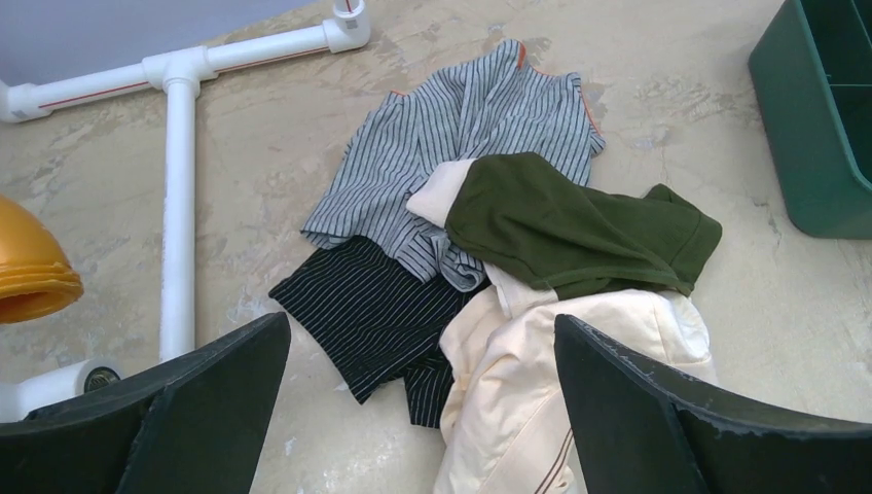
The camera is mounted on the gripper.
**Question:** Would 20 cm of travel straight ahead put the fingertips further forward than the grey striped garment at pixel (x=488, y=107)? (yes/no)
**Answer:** No

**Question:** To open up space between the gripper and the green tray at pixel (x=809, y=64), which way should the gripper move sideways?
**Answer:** Left

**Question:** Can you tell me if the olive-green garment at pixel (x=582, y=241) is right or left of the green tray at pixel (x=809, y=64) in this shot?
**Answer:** Left

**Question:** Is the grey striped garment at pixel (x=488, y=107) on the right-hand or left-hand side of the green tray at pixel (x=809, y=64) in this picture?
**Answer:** Left

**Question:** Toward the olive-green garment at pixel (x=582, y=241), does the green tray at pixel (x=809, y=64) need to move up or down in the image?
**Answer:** Down

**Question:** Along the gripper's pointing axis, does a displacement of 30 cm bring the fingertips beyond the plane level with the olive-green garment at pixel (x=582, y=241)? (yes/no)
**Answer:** Yes

